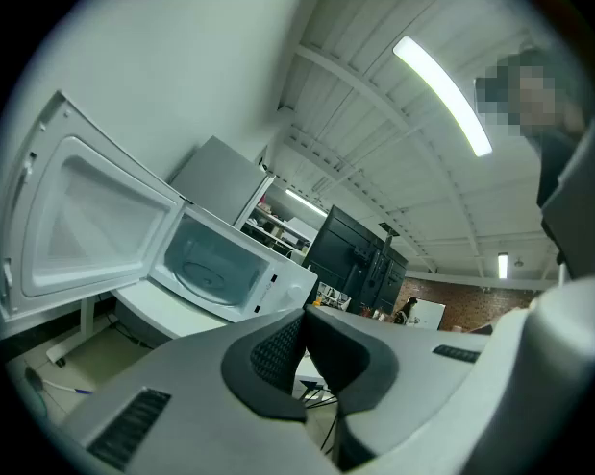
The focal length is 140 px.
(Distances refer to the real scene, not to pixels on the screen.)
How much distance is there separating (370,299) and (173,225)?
5.278ft

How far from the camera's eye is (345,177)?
2.681m

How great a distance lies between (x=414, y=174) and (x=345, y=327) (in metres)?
2.745

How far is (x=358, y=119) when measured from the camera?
5.134 feet

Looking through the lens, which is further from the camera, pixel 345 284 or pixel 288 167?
pixel 288 167

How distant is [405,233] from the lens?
3.284 metres

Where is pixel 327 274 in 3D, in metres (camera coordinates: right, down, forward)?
(0.276, 0.350, 1.307)

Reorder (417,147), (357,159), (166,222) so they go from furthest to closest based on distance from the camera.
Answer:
(357,159)
(417,147)
(166,222)

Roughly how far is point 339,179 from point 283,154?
134.2cm

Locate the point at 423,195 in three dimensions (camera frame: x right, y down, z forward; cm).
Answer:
(224.0, -76.7, 204.3)

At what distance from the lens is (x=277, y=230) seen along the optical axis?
13.353 ft

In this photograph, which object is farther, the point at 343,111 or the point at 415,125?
the point at 343,111

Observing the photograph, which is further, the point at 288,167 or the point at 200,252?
the point at 288,167

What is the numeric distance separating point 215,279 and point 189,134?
0.980m

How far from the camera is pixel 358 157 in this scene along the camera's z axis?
2201mm

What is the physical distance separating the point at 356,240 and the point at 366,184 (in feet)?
6.055

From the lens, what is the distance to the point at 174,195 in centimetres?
28.0

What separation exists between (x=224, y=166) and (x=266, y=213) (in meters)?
2.918

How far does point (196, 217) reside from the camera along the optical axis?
36.5 centimetres

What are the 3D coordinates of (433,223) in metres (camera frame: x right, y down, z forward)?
(2.905, -0.319, 2.391)

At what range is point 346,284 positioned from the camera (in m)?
1.357

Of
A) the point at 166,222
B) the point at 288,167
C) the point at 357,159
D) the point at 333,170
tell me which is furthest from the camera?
the point at 288,167

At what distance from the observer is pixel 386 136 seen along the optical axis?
61.32 inches
